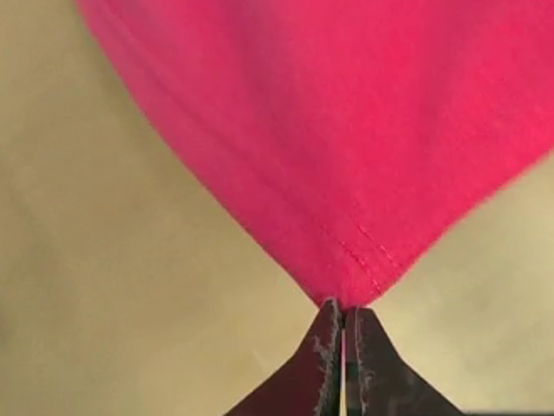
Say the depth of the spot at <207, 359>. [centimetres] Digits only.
45.3

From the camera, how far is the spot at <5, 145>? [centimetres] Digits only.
48.3

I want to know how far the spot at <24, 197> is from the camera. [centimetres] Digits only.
47.7

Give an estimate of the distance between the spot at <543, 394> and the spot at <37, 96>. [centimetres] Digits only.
41.0

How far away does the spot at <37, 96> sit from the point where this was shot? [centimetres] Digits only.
48.8

